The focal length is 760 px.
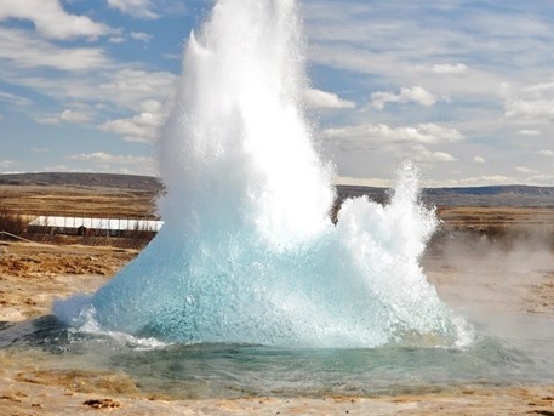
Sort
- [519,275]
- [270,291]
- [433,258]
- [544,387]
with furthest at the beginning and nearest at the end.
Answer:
[433,258], [519,275], [270,291], [544,387]

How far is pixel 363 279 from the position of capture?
30.8 feet

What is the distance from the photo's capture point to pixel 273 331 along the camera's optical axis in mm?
8621

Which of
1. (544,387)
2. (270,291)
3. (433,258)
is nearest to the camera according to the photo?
(544,387)

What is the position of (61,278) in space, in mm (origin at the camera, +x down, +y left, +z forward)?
(1318, 4041, 14137)

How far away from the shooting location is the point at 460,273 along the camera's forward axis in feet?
66.7

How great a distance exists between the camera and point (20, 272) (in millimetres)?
14020

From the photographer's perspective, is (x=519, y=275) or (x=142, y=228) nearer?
(x=519, y=275)

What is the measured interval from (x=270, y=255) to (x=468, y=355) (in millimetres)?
2601

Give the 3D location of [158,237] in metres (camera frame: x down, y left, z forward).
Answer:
(0.39, 1.57, 10.02)

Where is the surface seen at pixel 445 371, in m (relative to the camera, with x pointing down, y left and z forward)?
(1.60, -1.64, 7.53)

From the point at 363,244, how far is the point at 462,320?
1.63 meters

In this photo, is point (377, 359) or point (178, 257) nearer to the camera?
point (377, 359)

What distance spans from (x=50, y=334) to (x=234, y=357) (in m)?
2.28

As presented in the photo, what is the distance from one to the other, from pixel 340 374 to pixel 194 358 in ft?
4.90

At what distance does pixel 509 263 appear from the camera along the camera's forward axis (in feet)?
79.1

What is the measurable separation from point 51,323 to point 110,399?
13.5ft

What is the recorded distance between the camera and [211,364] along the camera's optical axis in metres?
7.43

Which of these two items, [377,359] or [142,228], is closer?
[377,359]

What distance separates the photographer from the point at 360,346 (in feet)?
28.3

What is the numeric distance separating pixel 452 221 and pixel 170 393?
161ft

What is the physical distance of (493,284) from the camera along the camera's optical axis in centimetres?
1780

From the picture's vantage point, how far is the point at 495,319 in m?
12.2
